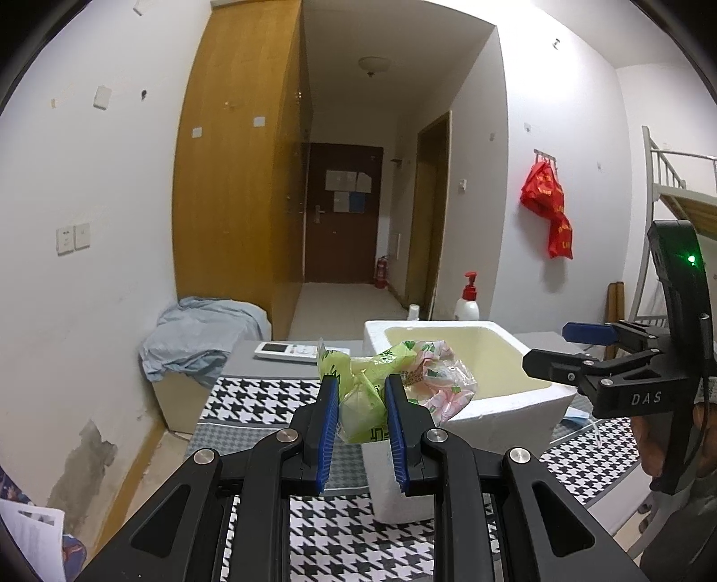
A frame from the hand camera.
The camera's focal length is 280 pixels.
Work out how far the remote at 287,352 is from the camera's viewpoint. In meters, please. 0.529 m
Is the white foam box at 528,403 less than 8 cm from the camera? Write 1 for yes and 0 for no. 0
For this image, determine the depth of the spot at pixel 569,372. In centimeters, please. 12.0 cm
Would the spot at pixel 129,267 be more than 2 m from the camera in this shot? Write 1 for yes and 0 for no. 0
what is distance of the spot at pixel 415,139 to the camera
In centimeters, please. 262.6 cm
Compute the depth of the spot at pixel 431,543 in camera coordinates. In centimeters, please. 19.5 cm
